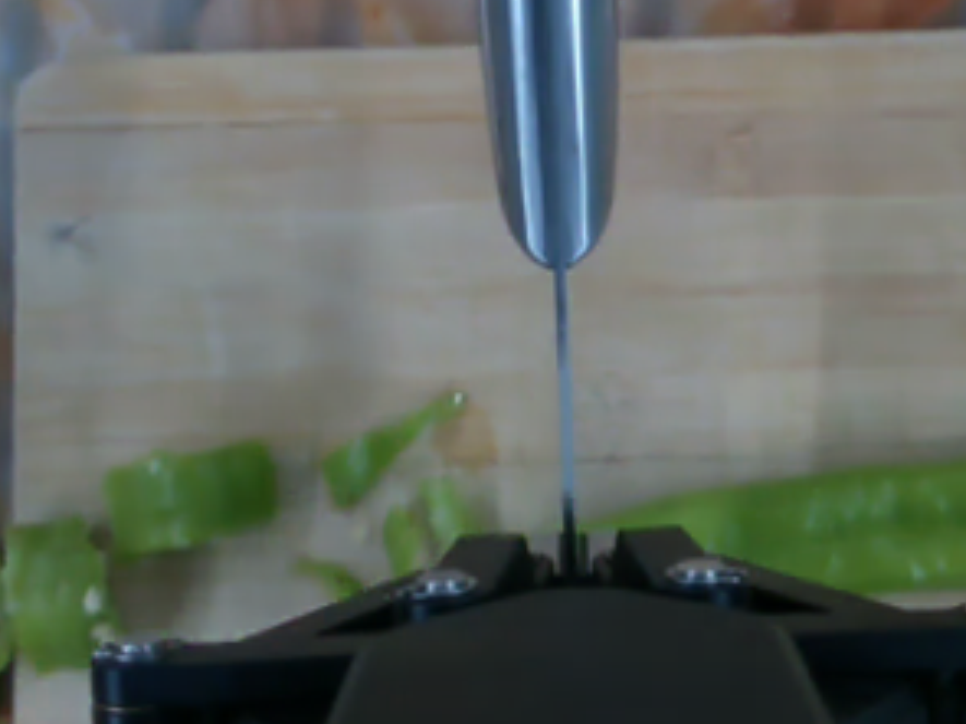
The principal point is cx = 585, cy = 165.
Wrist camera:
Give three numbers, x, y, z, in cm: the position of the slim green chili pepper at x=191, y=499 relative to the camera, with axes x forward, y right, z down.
(33.7, -9.0, 7.6)
